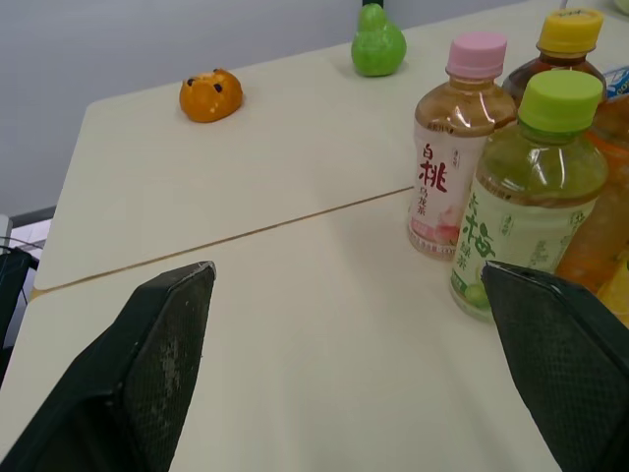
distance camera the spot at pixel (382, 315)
Around 27.1cm
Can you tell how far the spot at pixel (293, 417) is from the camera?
Around 22.7cm
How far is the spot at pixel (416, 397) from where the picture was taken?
Around 22.7cm
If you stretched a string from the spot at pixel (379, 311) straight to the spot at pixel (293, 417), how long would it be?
Around 9.2cm
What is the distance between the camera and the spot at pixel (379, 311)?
Around 27.4cm
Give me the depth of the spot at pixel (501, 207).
Around 19.1cm
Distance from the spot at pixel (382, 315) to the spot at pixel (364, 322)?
Around 1.4cm
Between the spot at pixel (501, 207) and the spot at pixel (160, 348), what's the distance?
Around 17.5cm
